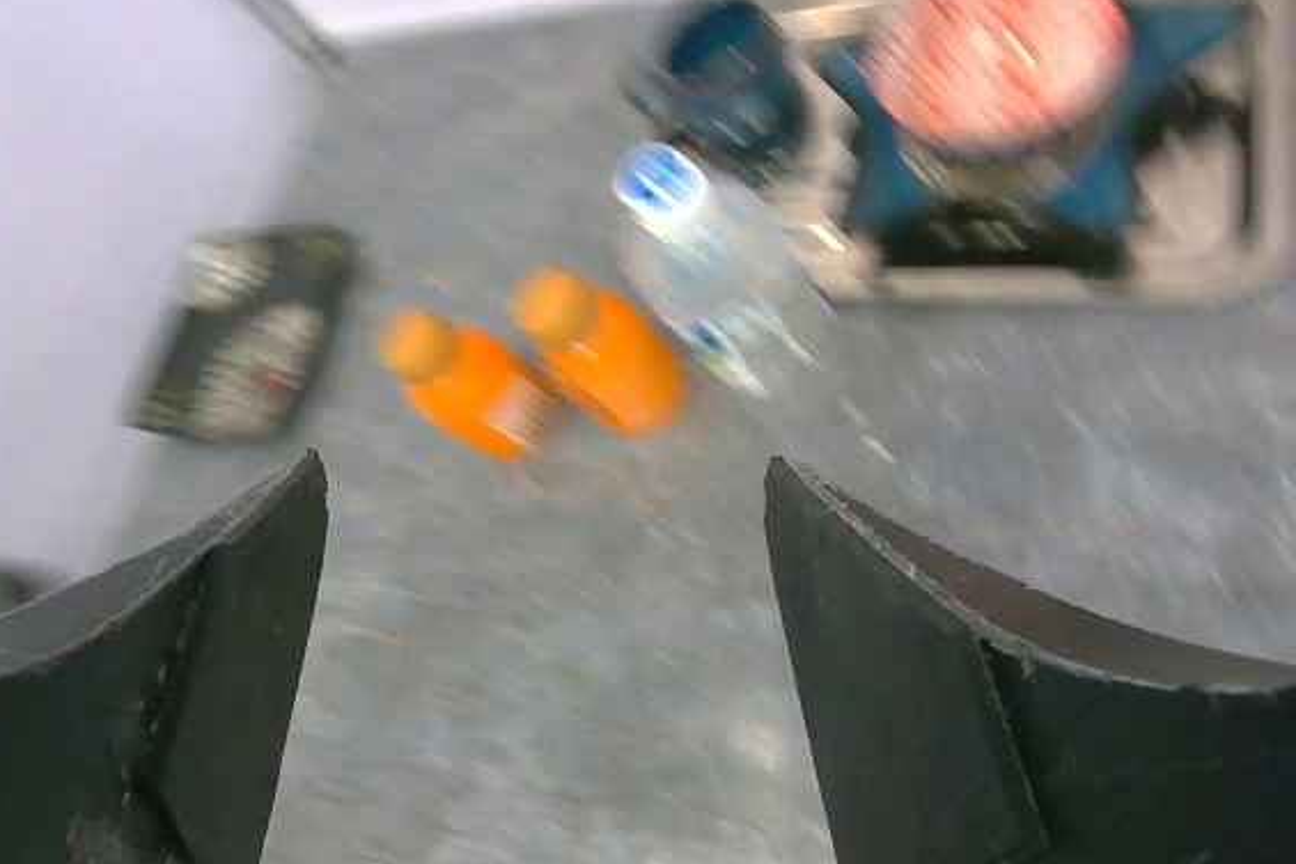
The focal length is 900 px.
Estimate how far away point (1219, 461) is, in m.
0.389
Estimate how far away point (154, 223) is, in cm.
83.6
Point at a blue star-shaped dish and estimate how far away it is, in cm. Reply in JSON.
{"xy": [1095, 202], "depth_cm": 42.8}
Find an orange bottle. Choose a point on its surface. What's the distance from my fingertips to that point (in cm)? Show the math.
Where the fingertips would meet: pixel (546, 480), depth: about 14.9 cm
Orange bottle: pixel (604, 354), depth: about 47.3 cm
Ahead = object depth - fingertip depth = 47.3 - 14.9 = 32.4 cm
Right of the fingertips: about 2.6 cm
Down from the fingertips: about -2.1 cm
Straight-line distance = sqrt(ahead^2 + right^2 + down^2) = sqrt(32.4^2 + 2.6^2 + (-2.1)^2) = 32.6 cm
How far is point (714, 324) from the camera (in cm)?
38.6
